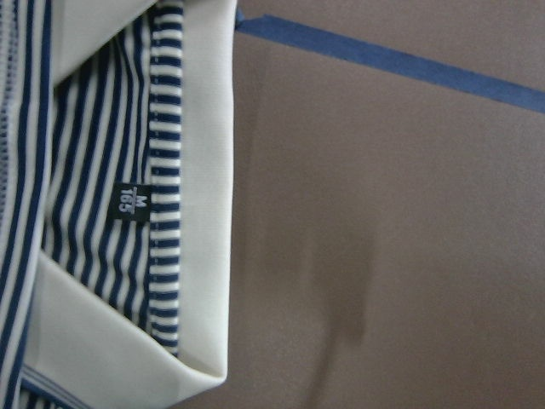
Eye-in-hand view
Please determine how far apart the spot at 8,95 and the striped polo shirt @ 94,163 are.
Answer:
3.6 centimeters
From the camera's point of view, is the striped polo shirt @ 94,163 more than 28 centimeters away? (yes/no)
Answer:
No
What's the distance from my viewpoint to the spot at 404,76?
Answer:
17.8 centimeters
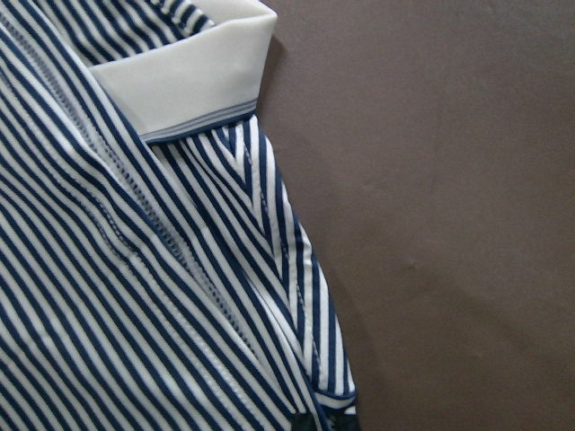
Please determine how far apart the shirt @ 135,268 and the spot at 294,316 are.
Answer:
6.7 centimeters
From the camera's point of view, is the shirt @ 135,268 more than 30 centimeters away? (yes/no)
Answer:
No
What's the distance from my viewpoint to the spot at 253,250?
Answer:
16.6 centimeters
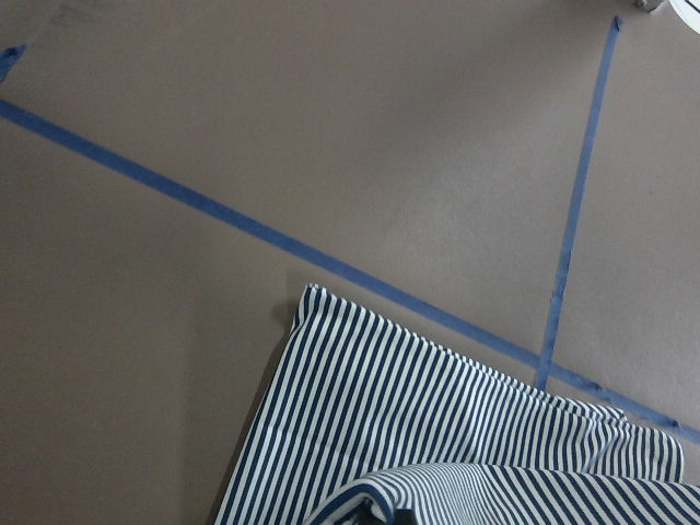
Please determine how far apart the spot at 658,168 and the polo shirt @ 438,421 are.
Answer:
32.5 centimeters
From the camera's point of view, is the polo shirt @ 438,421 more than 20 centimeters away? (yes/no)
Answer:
Yes
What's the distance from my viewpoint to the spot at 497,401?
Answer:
34.7 centimeters
